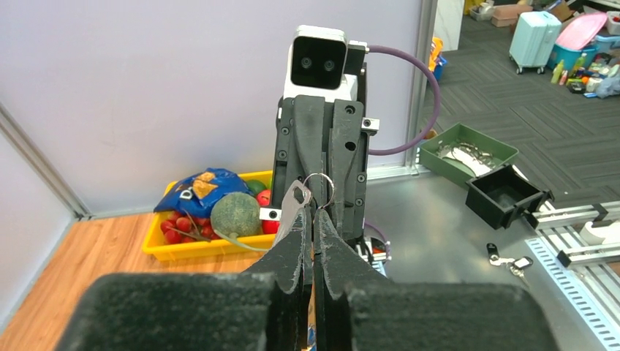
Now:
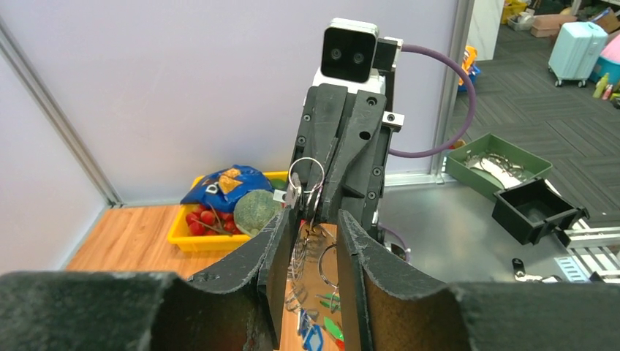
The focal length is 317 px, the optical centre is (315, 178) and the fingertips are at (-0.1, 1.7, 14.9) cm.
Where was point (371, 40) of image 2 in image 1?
[341, 47]
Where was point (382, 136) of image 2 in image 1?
[361, 141]
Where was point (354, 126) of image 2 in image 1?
[339, 137]
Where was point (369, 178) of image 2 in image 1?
[356, 186]
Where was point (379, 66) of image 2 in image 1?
[350, 71]
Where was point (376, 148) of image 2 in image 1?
[358, 155]
